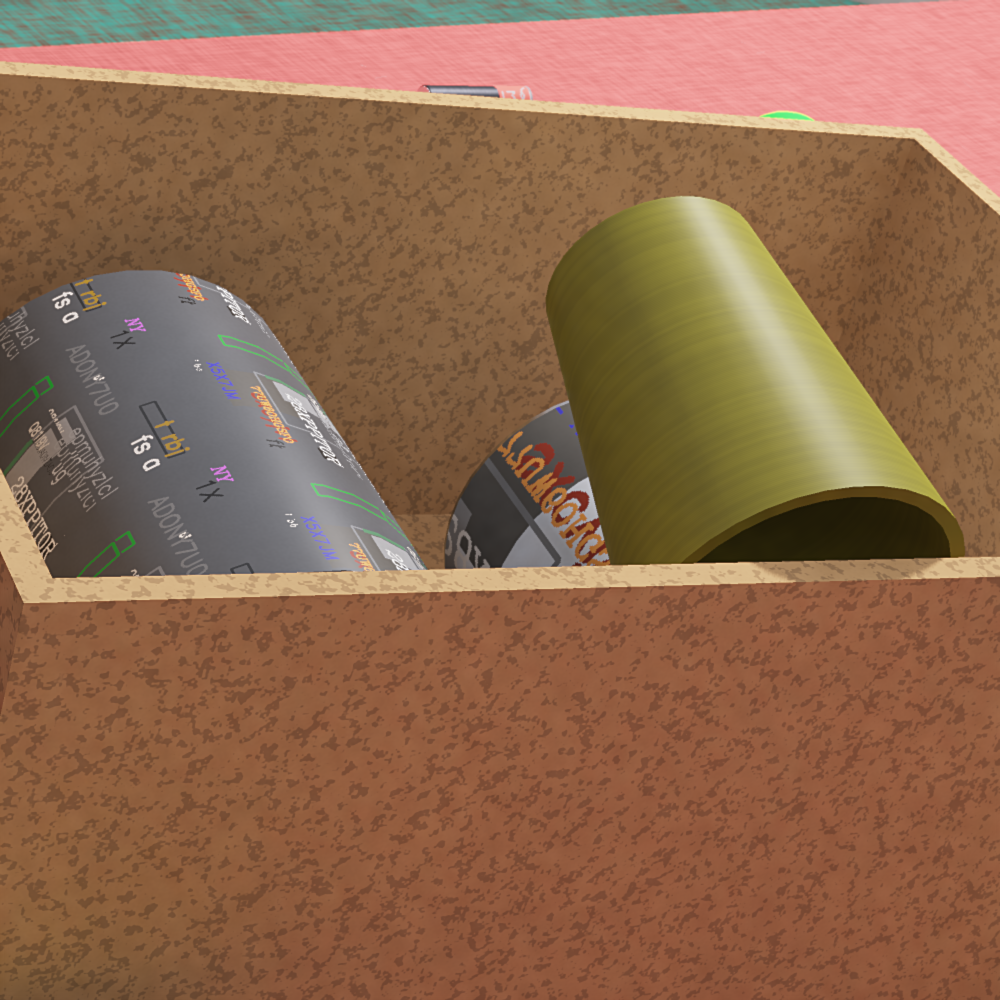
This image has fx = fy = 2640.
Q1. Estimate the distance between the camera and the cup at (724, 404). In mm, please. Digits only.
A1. 501

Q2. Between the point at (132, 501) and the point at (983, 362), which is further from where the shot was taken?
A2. point at (983, 362)

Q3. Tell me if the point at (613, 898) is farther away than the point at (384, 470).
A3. No.

